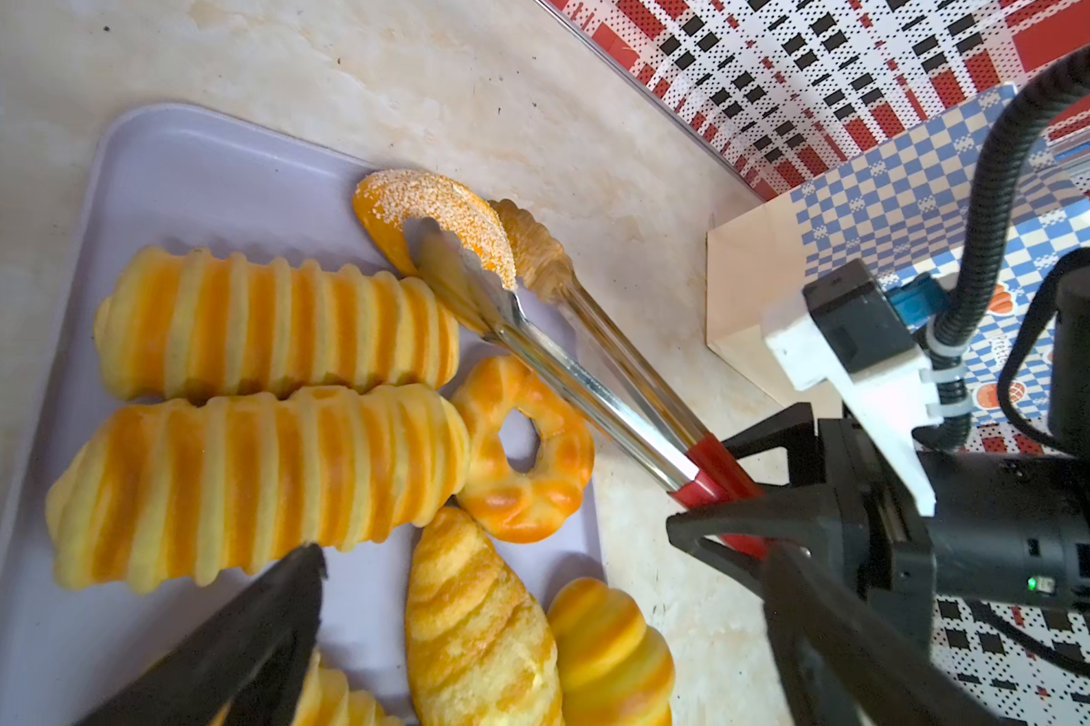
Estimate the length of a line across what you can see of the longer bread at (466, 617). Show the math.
Real size: about 6.5 cm
Opposite edges: (405, 620), (543, 614)
Size in the image = sqrt((543 - 405)^2 + (620 - 614)^2) = 138 px
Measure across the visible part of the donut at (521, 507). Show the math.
Real size: about 10.1 cm
Opposite edges: (451, 399), (575, 510)
Size in the image = sqrt((575 - 451)^2 + (510 - 399)^2) = 166 px
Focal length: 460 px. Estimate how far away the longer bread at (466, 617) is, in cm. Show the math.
Depth = focal length * real size / size in the image = 460 * 6.5 / 138 = 21.7 cm
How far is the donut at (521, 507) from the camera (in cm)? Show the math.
Depth = focal length * real size / size in the image = 460 * 10.1 / 166 = 28.0 cm
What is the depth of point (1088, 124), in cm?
61.1
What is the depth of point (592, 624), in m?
0.252
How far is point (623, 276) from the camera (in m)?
0.426
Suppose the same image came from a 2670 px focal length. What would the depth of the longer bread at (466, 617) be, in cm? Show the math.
Depth = focal length * real size / size in the image = 2670 * 6.5 / 138 = 125.8 cm
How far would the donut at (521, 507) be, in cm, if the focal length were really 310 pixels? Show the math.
Depth = focal length * real size / size in the image = 310 * 10.1 / 166 = 18.9 cm
